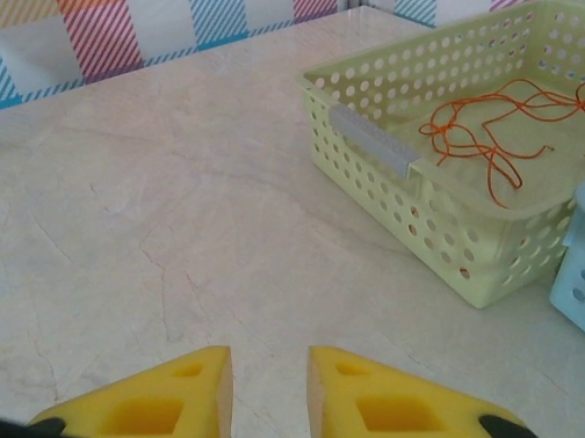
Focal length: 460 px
Tell me which of pixel (147, 267) and pixel (229, 24) sits nearer to the lens. Answer in a sentence. That's pixel (147, 267).
Which is farther out, pixel (100, 223) or pixel (526, 58)? Answer in a sentence. My answer is pixel (526, 58).
how far away is pixel (261, 357) from the camera in this shot
Measure in millimeters. Roughly is fine. Answer in a sentence. It's about 262 millimeters away.
